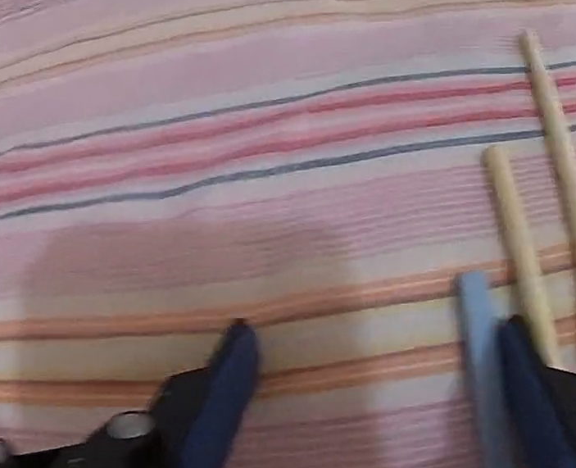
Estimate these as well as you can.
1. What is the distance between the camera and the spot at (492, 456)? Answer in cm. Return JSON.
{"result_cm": 10.1}
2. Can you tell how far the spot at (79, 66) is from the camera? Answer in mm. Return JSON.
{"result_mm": 201}
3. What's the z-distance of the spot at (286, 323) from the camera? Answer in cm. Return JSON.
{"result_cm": 12.8}
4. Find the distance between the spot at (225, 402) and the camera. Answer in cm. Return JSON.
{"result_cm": 9.7}
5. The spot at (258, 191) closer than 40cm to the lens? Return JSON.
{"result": true}
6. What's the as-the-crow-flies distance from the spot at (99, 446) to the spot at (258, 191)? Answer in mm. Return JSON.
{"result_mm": 92}
